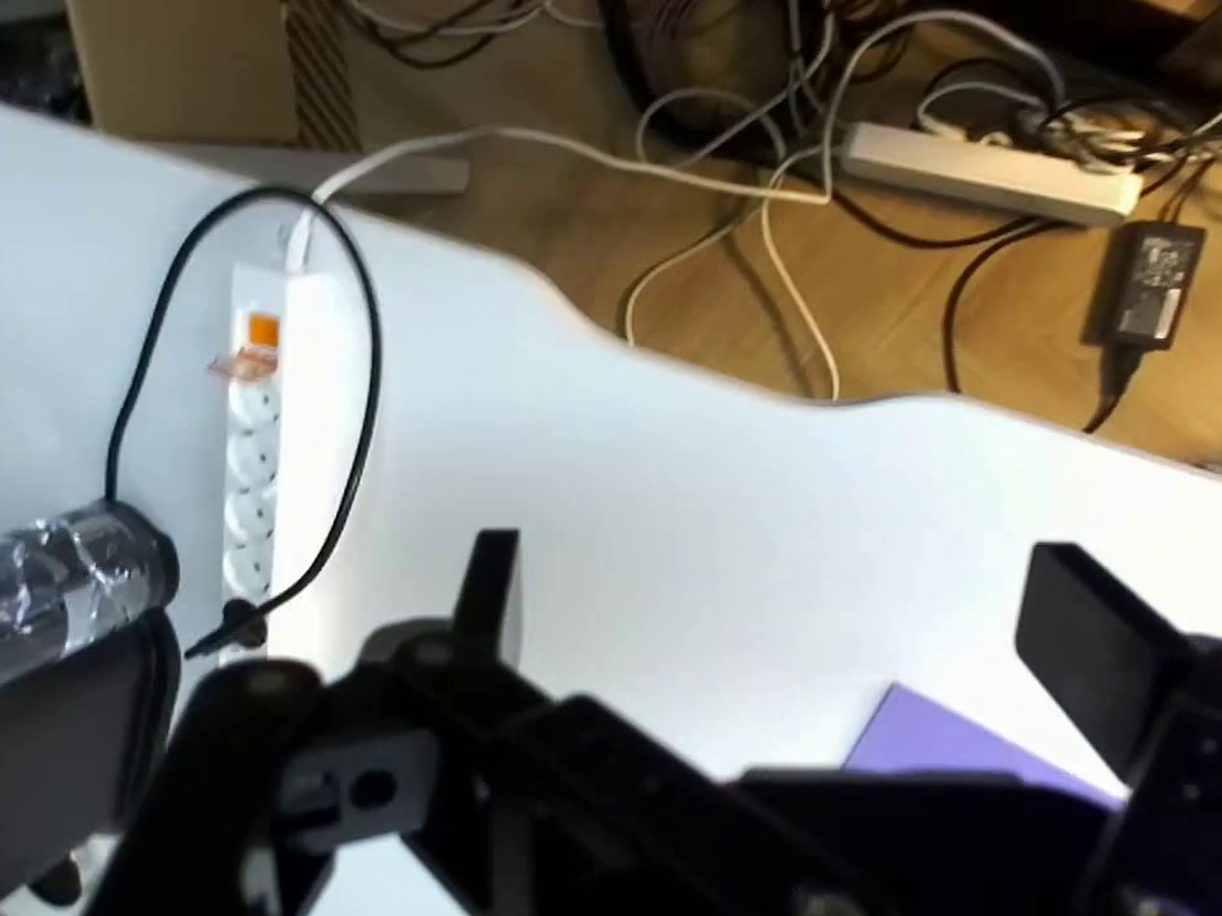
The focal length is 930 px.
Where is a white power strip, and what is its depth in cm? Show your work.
Position in the image: (1012, 180)
Opposite edges: (844, 146), (1135, 204)
Apparent span = sqrt((1135 - 844)^2 + (204 - 146)^2) = 297 px
Actual span: about 30.0 cm
Distance = focal length * actual span / apparent span = 930 * 30.0 / 297 = 93.9 cm
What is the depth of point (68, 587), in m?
0.654
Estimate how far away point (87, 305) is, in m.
0.683
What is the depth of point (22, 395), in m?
0.734
